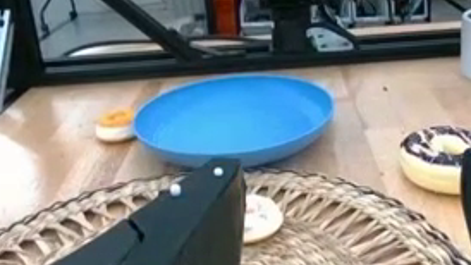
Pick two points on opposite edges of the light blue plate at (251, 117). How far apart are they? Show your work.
True size ≈ 18.7 cm
Opposite edges: (134, 121), (329, 121)
Apparent size = 329 − 134 = 195 px
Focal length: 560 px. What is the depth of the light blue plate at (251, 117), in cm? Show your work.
Depth = focal length × true size / apparent size = 560 × 18.7 / 195 = 53.7 cm
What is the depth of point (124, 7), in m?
0.740
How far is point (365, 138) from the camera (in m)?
0.545
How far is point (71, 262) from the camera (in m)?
0.063
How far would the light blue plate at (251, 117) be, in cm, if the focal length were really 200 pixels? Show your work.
Depth = focal length × true size / apparent size = 200 × 18.7 / 195 = 19.2 cm
